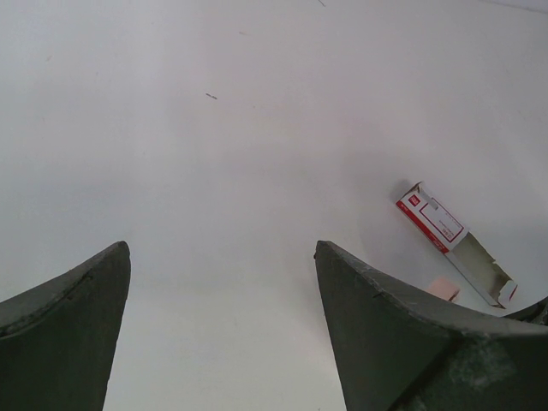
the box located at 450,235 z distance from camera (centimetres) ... 35.9
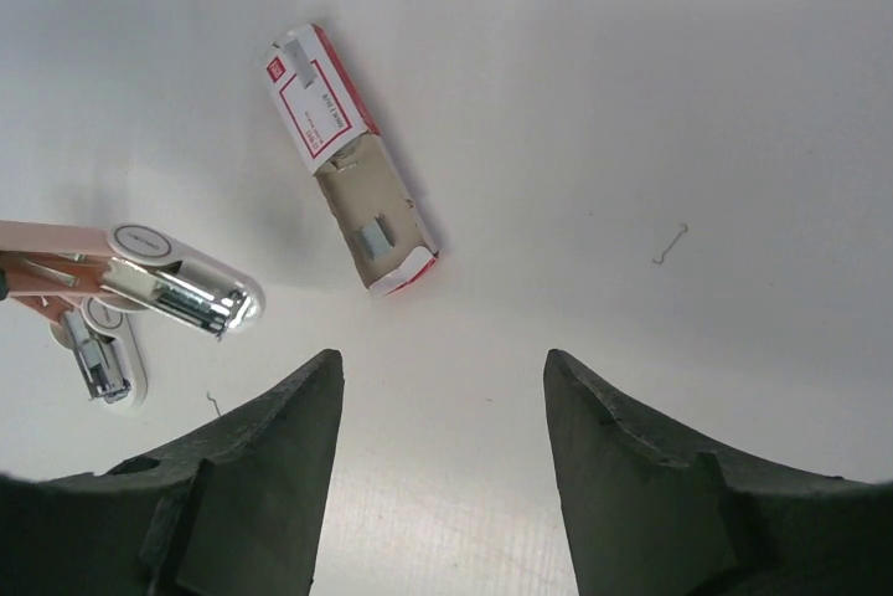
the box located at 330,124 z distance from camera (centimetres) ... 25.5
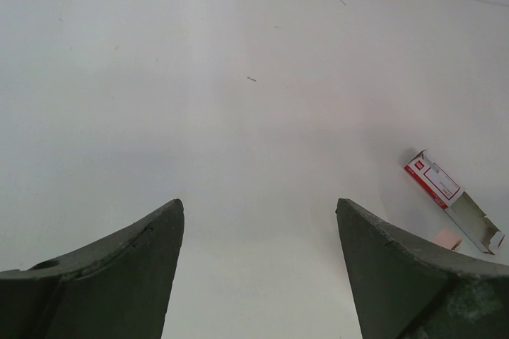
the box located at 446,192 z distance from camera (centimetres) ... 35.9
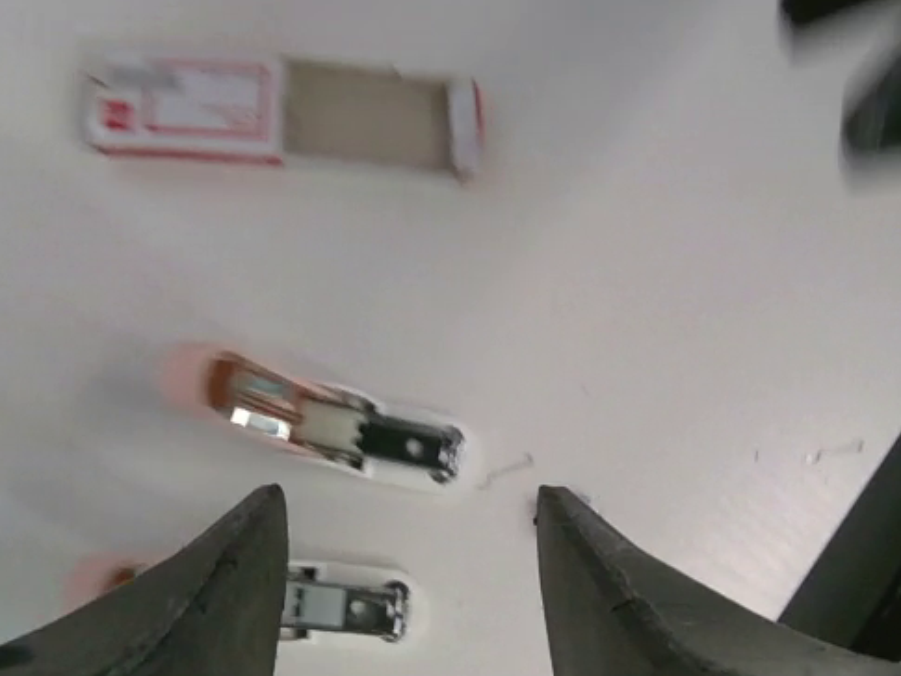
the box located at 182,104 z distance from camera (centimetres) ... 28.2
